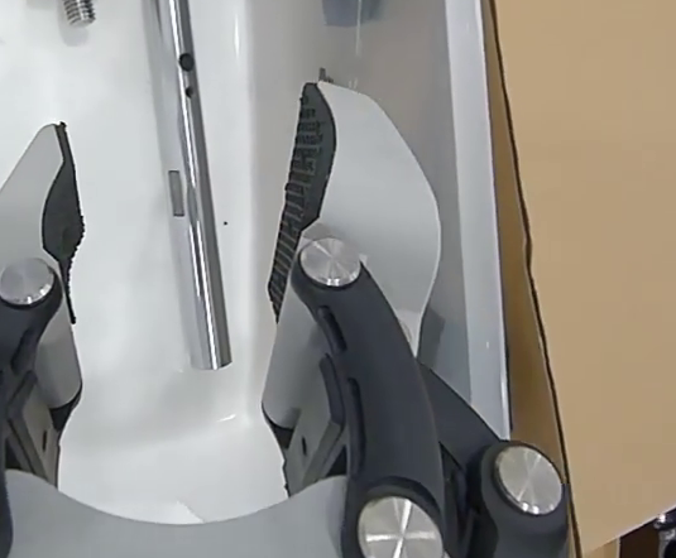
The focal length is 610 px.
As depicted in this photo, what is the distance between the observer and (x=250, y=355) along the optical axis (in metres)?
0.221

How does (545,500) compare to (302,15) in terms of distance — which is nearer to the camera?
(545,500)

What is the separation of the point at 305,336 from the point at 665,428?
0.203 m

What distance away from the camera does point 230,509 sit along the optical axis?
0.745ft

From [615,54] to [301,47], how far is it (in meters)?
0.130

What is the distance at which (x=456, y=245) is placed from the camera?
14.4 centimetres

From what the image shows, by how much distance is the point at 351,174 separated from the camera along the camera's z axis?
0.104 meters

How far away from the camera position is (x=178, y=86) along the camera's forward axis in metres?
0.190

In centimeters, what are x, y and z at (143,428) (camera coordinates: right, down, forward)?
(-6.5, 4.9, 20.6)

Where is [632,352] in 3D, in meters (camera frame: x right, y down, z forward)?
(0.099, 0.024, 0.243)

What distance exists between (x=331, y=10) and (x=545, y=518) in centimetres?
13.7

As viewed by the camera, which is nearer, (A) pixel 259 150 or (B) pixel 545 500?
(B) pixel 545 500

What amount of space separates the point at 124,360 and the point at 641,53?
0.225 m

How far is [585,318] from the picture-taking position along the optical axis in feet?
0.757

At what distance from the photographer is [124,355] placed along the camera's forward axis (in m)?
0.198

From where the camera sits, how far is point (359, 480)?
2.88 inches

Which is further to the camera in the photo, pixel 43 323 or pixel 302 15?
pixel 302 15

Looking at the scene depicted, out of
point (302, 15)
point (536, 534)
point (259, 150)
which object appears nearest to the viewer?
point (536, 534)

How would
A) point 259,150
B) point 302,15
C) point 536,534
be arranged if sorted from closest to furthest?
point 536,534 < point 302,15 < point 259,150

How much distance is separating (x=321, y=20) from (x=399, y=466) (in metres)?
0.138

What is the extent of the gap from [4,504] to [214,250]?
0.147 meters

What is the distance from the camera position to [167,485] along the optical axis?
0.214 metres

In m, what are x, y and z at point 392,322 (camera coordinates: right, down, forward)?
(0.006, 0.006, 0.089)
